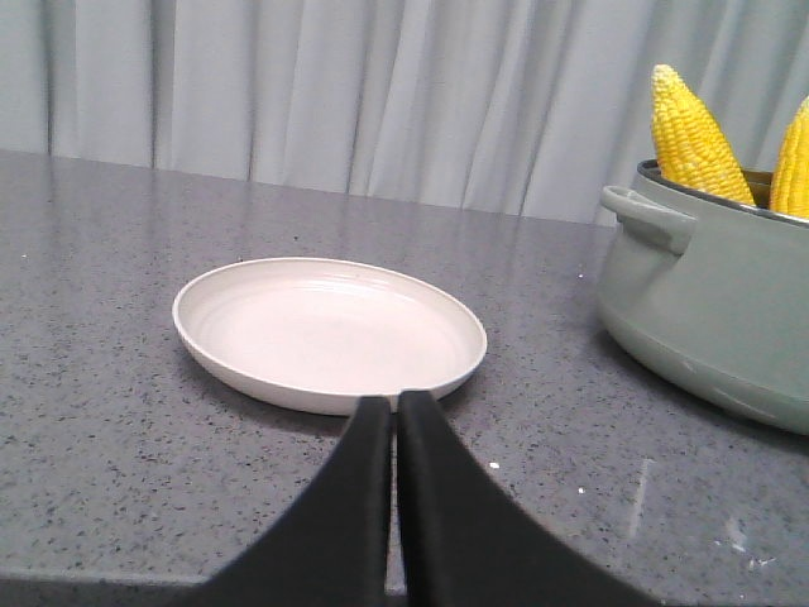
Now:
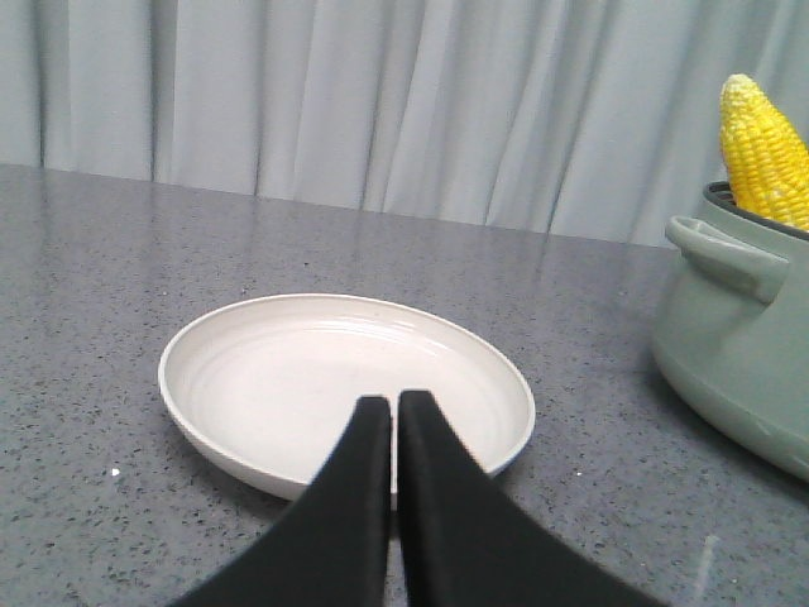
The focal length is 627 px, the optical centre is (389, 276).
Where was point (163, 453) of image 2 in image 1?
[178, 377]
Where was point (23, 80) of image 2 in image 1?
[33, 74]
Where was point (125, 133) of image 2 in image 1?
[128, 123]
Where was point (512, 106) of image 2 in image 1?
[485, 98]
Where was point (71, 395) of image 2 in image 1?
[97, 335]
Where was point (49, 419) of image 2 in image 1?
[81, 352]
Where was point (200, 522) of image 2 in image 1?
[210, 424]
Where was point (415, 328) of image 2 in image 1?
[390, 286]
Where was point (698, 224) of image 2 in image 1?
[629, 192]
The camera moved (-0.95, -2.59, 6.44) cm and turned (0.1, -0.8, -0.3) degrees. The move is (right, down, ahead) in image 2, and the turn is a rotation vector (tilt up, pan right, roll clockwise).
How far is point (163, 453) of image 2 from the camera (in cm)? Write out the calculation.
In image 1: (178, 377)
Lens distortion: small
With the camera's turn undone = (178, 377) rotated by (-0.1, 0.8, 0.3) degrees = (187, 377)
Parallax in y = 377 - 453 = -76 px
Pixels from centre = 377 - 276 = 101 px
Depth = (focal length × move down - pixels from centre × move ahead) / parallax = (627 × (-2.59) - 101 × 6.44) / (-76) = (-1623.93 - 650.44) / (-76) = -2274.37 / (-76) = 29.9 cm
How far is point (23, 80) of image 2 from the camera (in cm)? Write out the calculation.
In image 1: (33, 74)
Lens distortion: small
With the camera's turn undone = (33, 74) rotated by (-0.1, 0.8, 0.3) degrees = (46, 75)
Parallax in x = 46 - 23 = 23 px
Pixels from centre = 46 - 389 = -343 px
Depth = (focal length × move right - pixels from centre × move ahead) / parallax = (627 × (-0.95) - (-343) × 6.44) / 23 = (-595.65 - (-2208.92)) / 23 = 1613.27 / 23 = 70.1 cm
